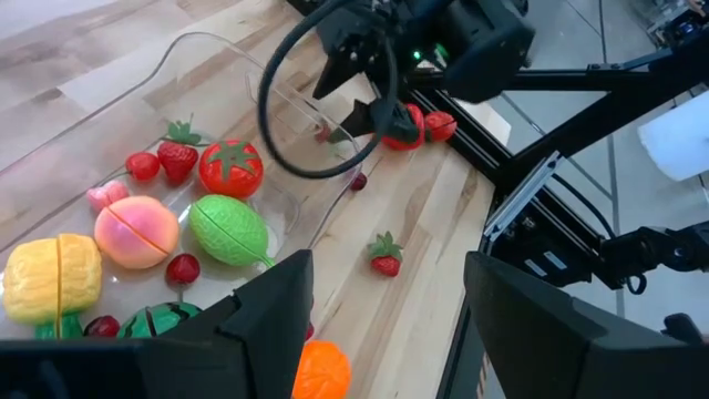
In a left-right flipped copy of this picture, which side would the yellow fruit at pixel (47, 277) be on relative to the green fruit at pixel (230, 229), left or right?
Right
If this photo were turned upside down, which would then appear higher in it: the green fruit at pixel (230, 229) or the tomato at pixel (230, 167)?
The green fruit
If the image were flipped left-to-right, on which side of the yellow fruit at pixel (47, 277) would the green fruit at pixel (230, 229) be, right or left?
Left
